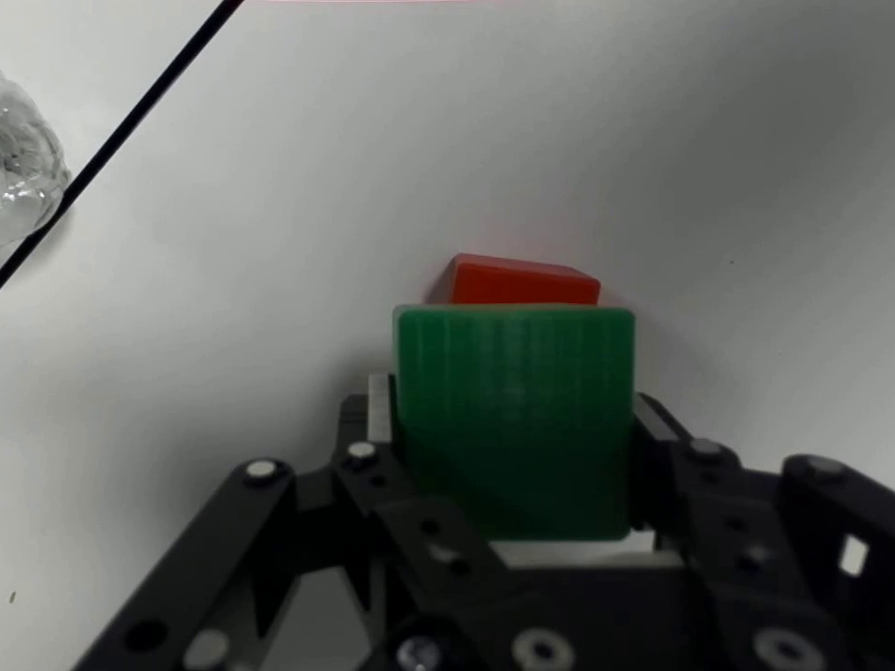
In this wrist-camera image, is the red cube at (525, 281) closer to the camera than the green cube at (515, 447) or farther from it?
=> farther
Is the green cube at (515, 447) too wide for gripper fingers that max out at 4 centimeters?
=> Yes
Given the green cube at (515, 447), is the red cube at (525, 281) down or up from it in the picture?
=> up
